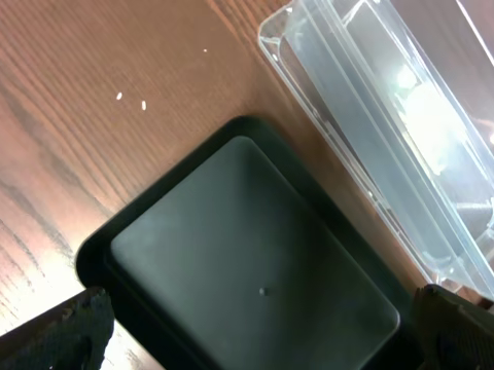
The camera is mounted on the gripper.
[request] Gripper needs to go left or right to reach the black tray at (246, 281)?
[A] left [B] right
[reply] [A]
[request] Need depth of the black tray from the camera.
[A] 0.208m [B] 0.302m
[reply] [B]
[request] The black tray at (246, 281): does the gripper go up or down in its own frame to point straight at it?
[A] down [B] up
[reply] [A]
